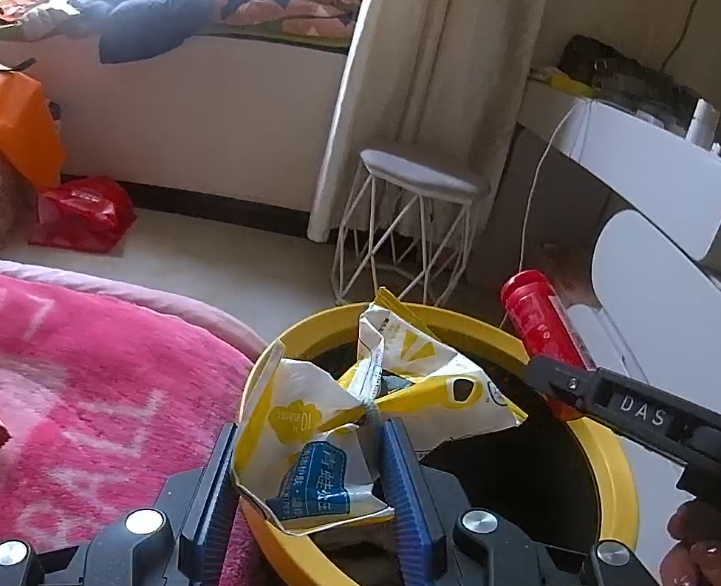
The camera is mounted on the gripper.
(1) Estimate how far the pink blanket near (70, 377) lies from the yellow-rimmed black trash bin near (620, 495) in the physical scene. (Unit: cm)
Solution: approximately 37.2 cm
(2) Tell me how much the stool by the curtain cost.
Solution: I can't tell what the stool cost from a photo.
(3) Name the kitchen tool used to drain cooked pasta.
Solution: A colander
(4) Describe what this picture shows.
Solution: A gripper holds a crumpled yellow and white packet over a yellow-rimmed bin in a room, with a pink blanket on the left and a stool by a curtain behind.
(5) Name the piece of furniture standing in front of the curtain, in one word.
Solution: Stool
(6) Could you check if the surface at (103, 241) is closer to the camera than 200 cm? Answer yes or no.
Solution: yes
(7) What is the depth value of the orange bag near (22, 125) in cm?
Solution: approximately 102.7 cm
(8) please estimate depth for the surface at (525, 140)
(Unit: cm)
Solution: approximately 125.9 cm
